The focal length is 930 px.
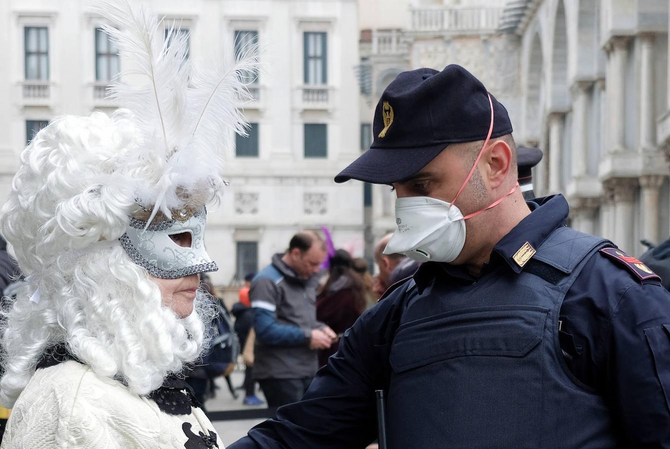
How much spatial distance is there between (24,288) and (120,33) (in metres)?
0.80

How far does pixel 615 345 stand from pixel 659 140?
10705 millimetres

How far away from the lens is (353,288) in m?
8.02

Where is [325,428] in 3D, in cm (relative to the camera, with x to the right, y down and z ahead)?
(-3, 62, 284)

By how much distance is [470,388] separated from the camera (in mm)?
2408

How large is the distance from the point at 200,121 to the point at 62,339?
740 millimetres

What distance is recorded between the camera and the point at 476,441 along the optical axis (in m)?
2.37

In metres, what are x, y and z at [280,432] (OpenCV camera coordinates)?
(-0.17, 0.64, 2.87)

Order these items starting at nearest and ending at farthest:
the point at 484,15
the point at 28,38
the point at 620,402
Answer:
the point at 620,402 → the point at 484,15 → the point at 28,38

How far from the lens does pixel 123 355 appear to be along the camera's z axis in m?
2.56

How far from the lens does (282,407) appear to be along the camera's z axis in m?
2.95

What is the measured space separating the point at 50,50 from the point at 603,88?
76.9ft

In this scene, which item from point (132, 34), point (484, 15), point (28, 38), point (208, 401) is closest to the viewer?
point (132, 34)

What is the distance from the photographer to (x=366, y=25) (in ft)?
128

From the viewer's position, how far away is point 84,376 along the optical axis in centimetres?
248

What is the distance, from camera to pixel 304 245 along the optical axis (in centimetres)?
738

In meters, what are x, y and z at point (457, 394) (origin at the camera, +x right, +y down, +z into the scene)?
(0.32, 0.44, 2.42)

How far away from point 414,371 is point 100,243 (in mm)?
957

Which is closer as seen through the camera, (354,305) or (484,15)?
(354,305)

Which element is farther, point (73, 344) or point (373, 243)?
point (373, 243)

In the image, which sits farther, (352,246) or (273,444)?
(352,246)

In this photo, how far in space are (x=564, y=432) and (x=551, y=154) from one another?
18.9 meters

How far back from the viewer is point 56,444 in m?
2.36
